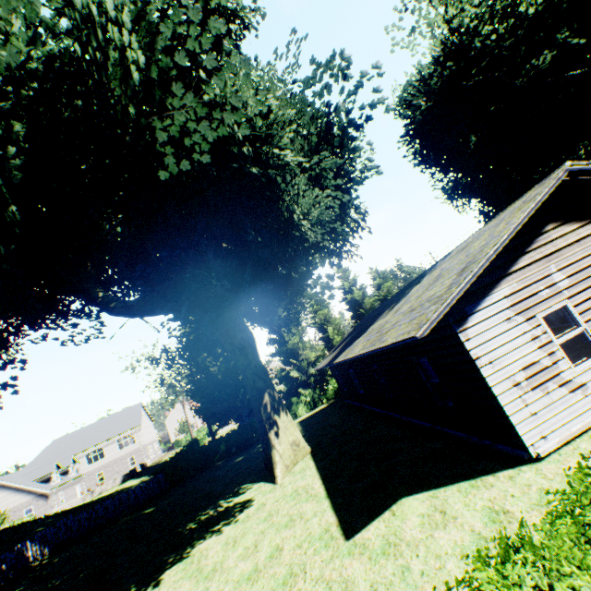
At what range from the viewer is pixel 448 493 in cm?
690

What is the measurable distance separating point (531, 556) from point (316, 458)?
1291cm

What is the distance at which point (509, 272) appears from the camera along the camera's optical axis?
7773 mm

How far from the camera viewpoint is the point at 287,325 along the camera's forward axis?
949 inches

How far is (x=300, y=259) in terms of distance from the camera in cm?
1120

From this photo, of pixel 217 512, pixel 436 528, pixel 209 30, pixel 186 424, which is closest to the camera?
pixel 436 528

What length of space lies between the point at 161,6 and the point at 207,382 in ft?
119

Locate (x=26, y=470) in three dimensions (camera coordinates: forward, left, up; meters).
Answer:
(44.69, 40.71, -26.46)

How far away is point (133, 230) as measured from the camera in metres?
12.6

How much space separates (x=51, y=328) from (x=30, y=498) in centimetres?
4072

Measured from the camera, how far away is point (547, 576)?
2529 millimetres

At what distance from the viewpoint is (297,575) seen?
6.60 meters

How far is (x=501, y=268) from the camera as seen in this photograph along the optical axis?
307 inches

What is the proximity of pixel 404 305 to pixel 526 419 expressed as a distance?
5556 mm

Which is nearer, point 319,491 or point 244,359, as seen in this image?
point 319,491

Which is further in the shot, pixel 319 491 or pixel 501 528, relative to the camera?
pixel 319 491

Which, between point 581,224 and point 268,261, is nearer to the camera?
point 581,224

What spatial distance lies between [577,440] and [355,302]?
30.8 meters

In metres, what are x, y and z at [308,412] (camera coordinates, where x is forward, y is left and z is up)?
(29.89, -1.35, -11.82)

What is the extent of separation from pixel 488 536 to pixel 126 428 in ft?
203

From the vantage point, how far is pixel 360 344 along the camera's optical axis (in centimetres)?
1302

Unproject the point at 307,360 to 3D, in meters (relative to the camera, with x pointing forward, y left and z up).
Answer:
(33.19, -1.40, -7.31)

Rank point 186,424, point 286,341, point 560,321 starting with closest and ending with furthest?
point 560,321, point 286,341, point 186,424
